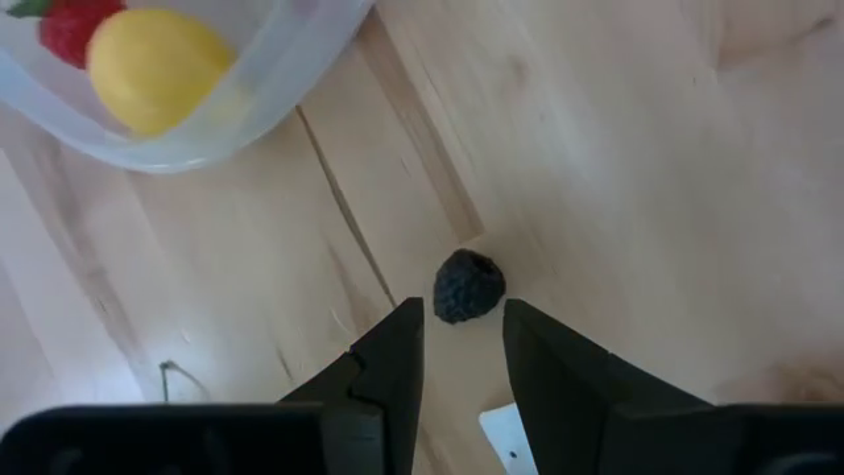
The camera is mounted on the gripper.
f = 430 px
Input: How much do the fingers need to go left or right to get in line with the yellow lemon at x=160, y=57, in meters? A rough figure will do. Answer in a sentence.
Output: The arm's lateral step to align the jaws with the yellow lemon at x=160, y=57 is 0.10m left.
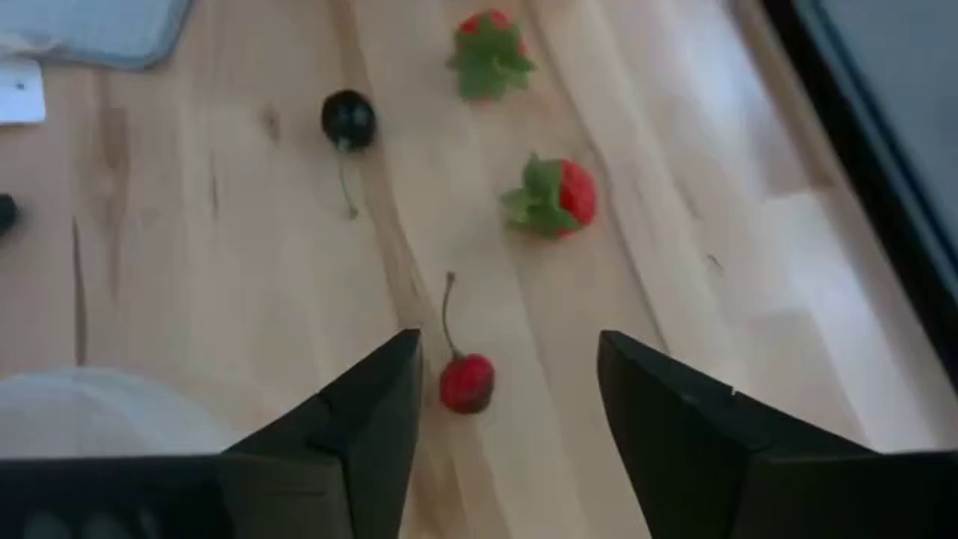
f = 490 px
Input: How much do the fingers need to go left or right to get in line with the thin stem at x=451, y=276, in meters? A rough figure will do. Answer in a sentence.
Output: The arm's lateral step to align the jaws with the thin stem at x=451, y=276 is 0.02m left.
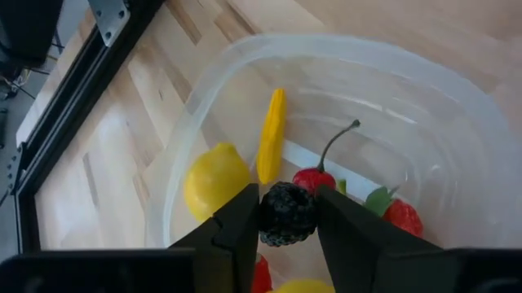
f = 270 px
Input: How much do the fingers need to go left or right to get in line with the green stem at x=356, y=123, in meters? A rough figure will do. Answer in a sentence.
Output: The arm's lateral step to align the jaws with the green stem at x=356, y=123 is 0.05m right.
